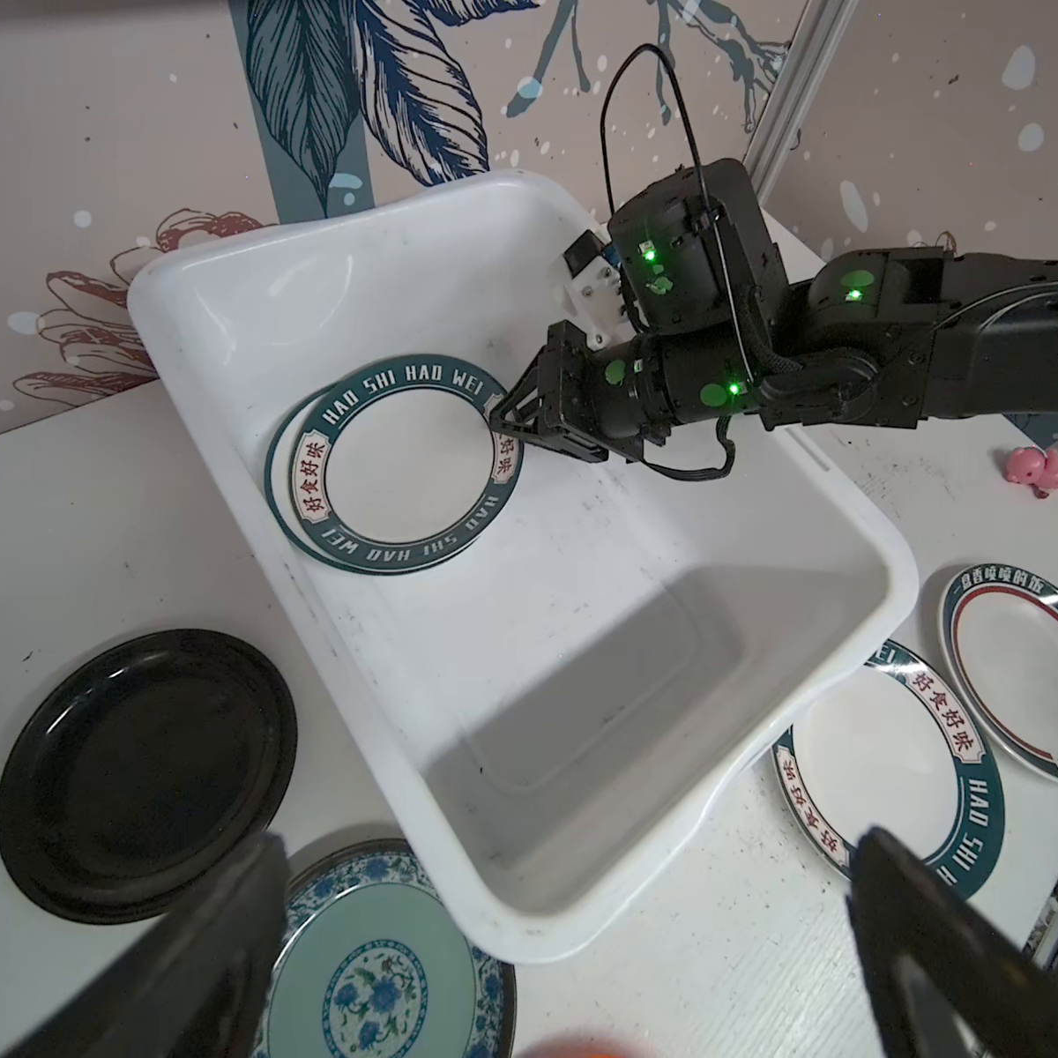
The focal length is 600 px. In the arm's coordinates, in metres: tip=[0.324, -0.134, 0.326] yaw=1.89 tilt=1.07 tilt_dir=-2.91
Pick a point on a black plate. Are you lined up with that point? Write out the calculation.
Black plate: at (145, 770)
Where the gripper would land if lowered straight down: (487, 915)
Error right in the image ~ -0.197 m
Error up in the image ~ 0.073 m
Image right, in the arm's axes = (cos(yaw), sin(yaw)) = (cos(1.89), sin(1.89)) = (-0.314, 0.949)
Image up, in the arm's axes = (-sin(yaw), cos(yaw)) = (-0.949, -0.314)
Move = error right * image right + error up * image up = -0.197 * (-0.314, 0.949) + 0.073 * (-0.949, -0.314) = (-0.007, -0.210) m
Goal = tip + move = (0.324, -0.134) + (-0.007, -0.210) = (0.317, -0.344) m
Length of the move = sqrt((-0.007)**2 + (-0.210)**2) = 0.210 m
Lined up (within 0.02 m)? 0.210 >= 0.02, so no
